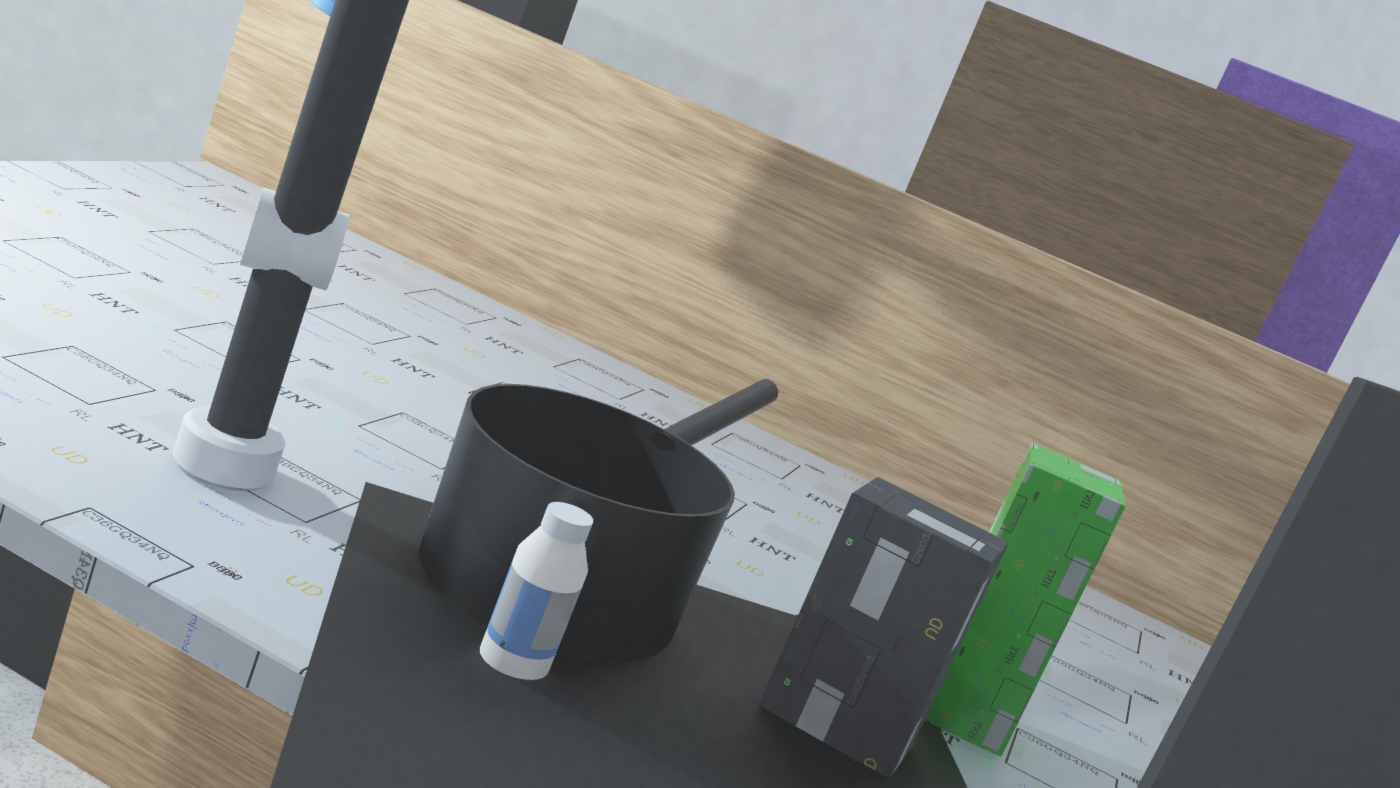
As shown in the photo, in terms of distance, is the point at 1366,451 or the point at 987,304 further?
the point at 987,304

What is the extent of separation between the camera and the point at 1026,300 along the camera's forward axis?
1553 mm

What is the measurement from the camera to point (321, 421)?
1210 millimetres

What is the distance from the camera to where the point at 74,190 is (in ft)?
5.051

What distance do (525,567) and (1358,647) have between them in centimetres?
47.2

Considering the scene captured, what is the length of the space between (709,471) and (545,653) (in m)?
0.223

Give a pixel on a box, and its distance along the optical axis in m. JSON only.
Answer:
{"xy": [1027, 594], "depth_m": 1.068}

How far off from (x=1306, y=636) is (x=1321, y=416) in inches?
32.51

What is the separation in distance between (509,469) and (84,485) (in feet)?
0.900

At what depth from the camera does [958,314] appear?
1578 mm

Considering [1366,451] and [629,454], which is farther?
[629,454]

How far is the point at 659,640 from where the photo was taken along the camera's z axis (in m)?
1.034

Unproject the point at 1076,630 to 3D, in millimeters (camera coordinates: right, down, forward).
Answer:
(361, 227, 1429)

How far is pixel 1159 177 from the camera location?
2.996m

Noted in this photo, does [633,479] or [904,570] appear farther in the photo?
[633,479]

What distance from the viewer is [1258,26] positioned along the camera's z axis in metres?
4.214

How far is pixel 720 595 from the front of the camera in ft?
3.878

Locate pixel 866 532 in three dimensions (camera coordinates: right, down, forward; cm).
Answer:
(11.0, 9.1, 98.2)
